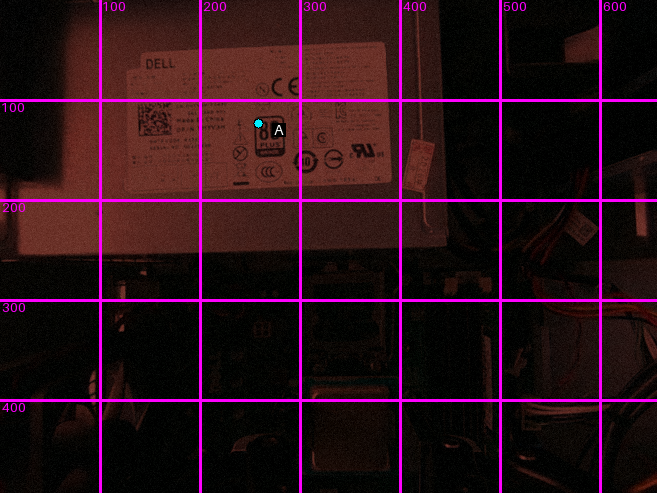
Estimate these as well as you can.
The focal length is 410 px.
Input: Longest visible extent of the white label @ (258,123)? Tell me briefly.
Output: It comes to about 78 millimeters.
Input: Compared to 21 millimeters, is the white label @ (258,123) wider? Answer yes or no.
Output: yes
